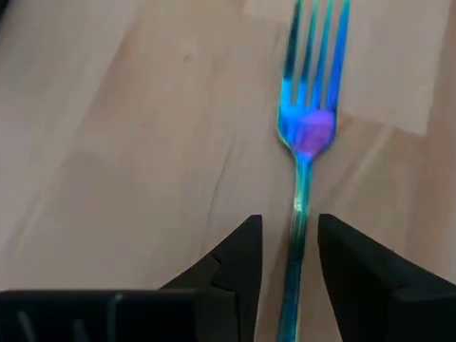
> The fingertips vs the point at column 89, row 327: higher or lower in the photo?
higher
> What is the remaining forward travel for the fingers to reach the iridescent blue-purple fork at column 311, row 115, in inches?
around 0.9in
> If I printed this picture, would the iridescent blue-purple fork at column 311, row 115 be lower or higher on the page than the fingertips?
higher
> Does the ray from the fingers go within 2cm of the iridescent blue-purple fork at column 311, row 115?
no
